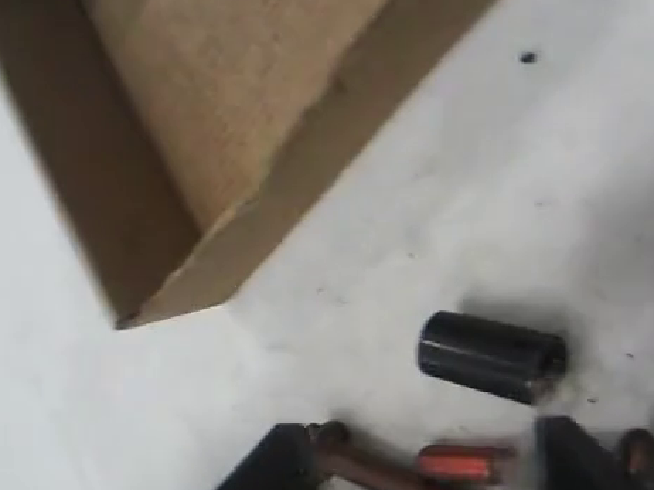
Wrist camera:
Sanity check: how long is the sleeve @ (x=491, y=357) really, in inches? Around 1.4 in.
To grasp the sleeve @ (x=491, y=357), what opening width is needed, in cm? Around 1.7 cm.
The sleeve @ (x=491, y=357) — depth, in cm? Around 16.6 cm.
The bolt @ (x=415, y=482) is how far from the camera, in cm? Around 20.0 cm.
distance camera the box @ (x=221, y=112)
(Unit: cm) Around 23.4 cm.
